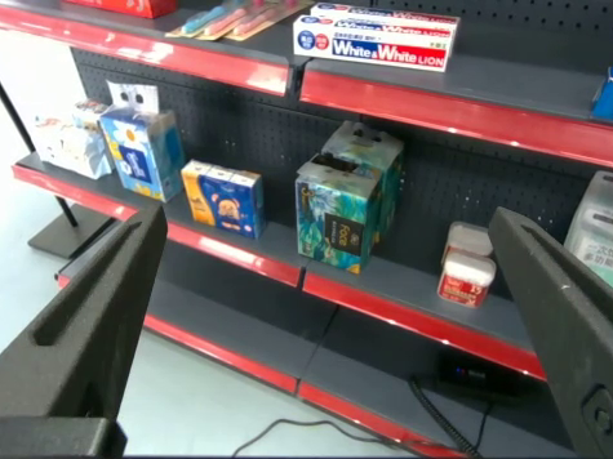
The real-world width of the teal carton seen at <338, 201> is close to 138 mm.
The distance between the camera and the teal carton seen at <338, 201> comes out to 698 mm.
